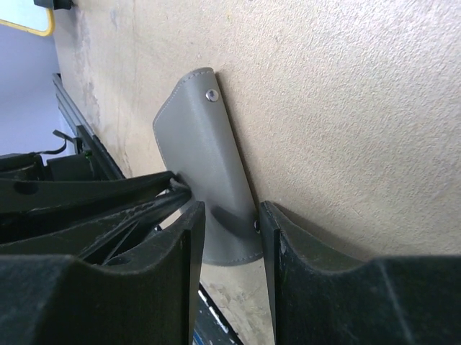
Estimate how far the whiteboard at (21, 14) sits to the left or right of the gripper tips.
0.271 m left.
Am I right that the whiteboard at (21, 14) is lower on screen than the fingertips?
Nope.
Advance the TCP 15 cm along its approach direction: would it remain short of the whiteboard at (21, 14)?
Yep.
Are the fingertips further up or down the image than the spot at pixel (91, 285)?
Up.
